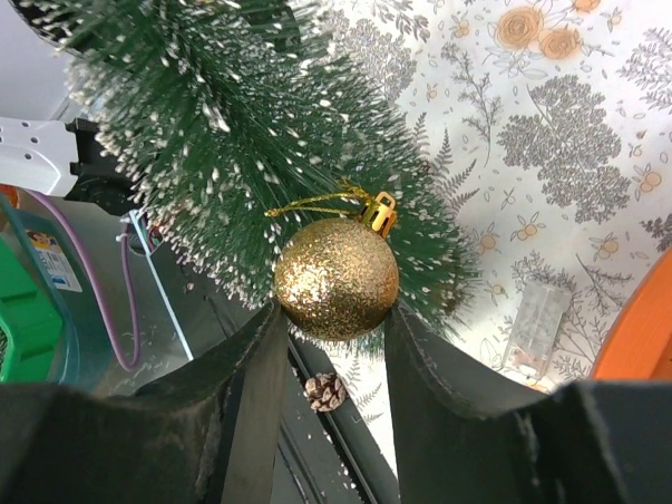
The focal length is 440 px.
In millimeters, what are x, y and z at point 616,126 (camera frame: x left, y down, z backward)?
(-229, -102, -350)

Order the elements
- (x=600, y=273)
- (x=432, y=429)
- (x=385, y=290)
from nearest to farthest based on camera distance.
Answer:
(x=432, y=429) → (x=385, y=290) → (x=600, y=273)

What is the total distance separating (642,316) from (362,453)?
286mm

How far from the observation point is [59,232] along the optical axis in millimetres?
676

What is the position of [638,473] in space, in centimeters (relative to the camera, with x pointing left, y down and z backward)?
(-2.0, 1.5, -2.9)

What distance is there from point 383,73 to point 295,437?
15.52 inches

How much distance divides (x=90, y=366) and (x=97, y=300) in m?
0.096

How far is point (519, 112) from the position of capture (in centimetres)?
38.7

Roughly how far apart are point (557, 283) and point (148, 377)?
19.65 inches

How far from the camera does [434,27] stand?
1.421 feet

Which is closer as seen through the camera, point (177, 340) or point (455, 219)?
point (455, 219)

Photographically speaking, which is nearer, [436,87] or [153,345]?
[436,87]

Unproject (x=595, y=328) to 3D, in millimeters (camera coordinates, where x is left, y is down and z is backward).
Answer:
(-207, 61, -343)

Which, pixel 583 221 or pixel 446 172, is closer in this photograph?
pixel 583 221

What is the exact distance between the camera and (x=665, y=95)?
33.7 cm

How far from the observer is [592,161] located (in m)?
0.356

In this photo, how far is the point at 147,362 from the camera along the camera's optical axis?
1.886 feet

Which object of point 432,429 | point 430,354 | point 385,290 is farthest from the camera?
point 385,290

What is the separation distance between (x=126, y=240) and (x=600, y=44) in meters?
0.599

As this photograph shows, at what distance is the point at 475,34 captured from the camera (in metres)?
0.413

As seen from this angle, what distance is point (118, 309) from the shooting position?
0.602 metres

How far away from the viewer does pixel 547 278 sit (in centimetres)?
36.4
